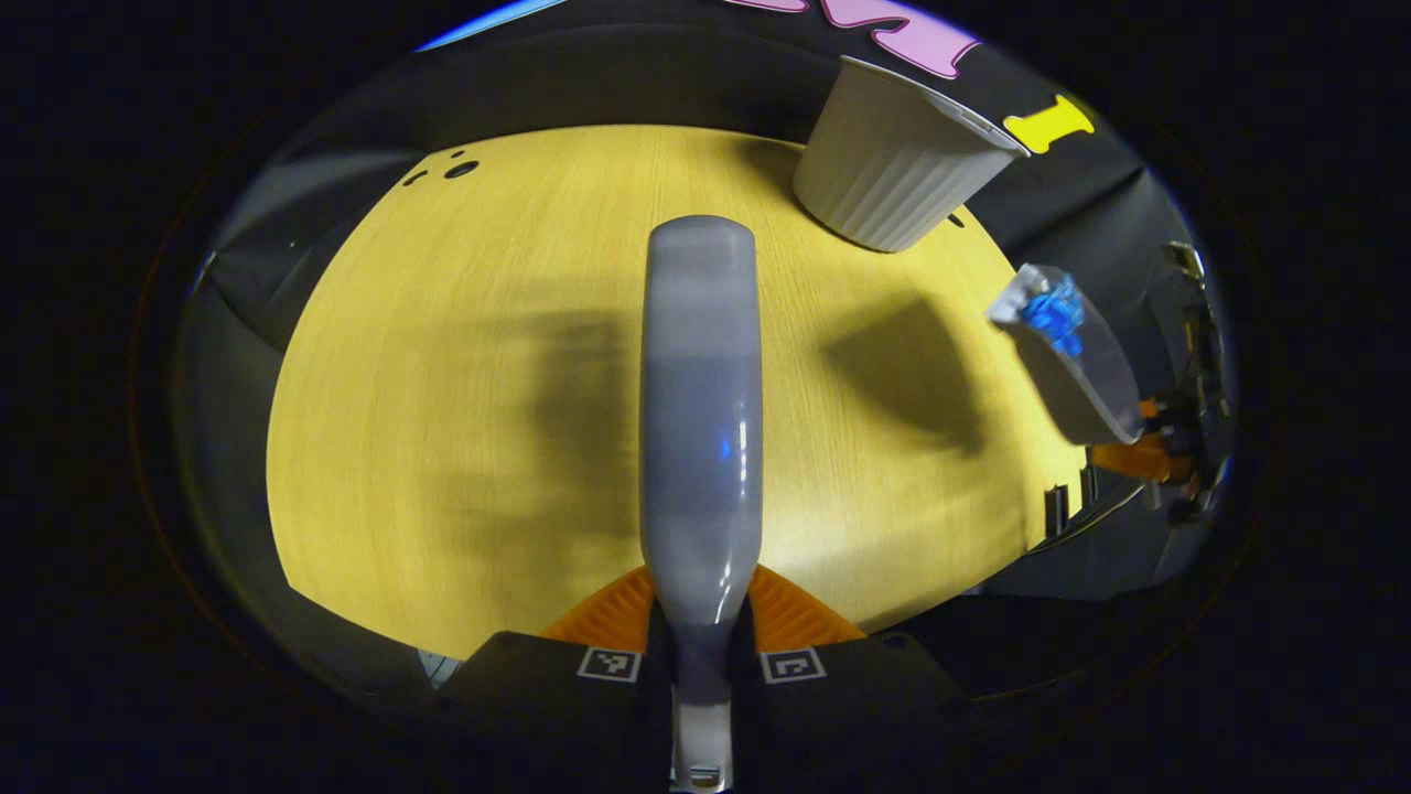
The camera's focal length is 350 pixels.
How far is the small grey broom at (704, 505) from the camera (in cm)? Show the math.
True size ≈ 3.8 cm
Edges: (642, 505), (762, 505)
Size in the image = 762 − 642 = 120 px
Depth = focal length × true size ÷ size in the image = 350 × 3.8 ÷ 120 = 11.1 cm
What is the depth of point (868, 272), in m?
0.303
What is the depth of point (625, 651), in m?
0.069
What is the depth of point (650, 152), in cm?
31.7
